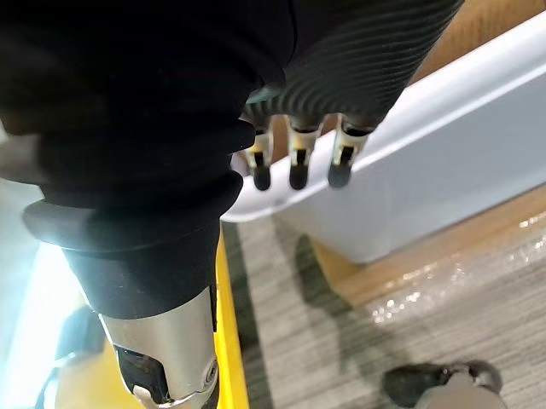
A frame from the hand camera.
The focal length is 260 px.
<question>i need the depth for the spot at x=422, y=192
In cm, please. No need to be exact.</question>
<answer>22</answer>
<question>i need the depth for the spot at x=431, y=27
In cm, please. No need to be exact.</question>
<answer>6</answer>
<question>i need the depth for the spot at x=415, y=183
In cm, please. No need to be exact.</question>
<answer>21</answer>
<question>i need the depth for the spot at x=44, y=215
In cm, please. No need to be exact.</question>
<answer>5</answer>
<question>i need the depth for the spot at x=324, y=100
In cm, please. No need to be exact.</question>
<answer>9</answer>
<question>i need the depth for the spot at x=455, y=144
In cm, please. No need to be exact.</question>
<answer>17</answer>
